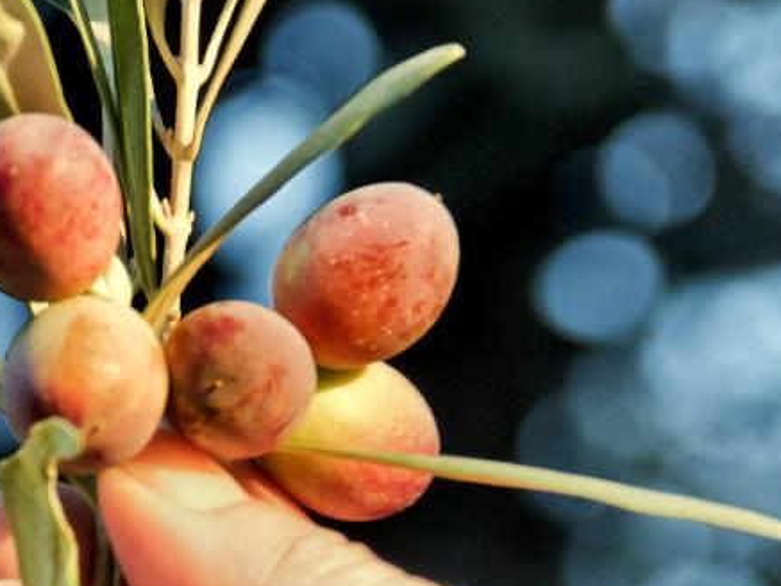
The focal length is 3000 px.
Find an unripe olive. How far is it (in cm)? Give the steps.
Position in the image: (40, 208)
Opposite edges: (27, 111), (54, 301)
Size in pixels = sqrt((54 - 27)^2 + (301 - 111)^2) = 192 px
Real size: about 2.4 cm
Distance = focal length * real size / size in pixels = 3000 * 2.4 / 192 = 37.5 cm
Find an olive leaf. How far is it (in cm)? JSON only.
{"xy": [572, 490], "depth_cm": 38.6}
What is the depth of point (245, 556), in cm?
42.7
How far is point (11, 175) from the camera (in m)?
0.37
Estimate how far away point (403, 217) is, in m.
0.41
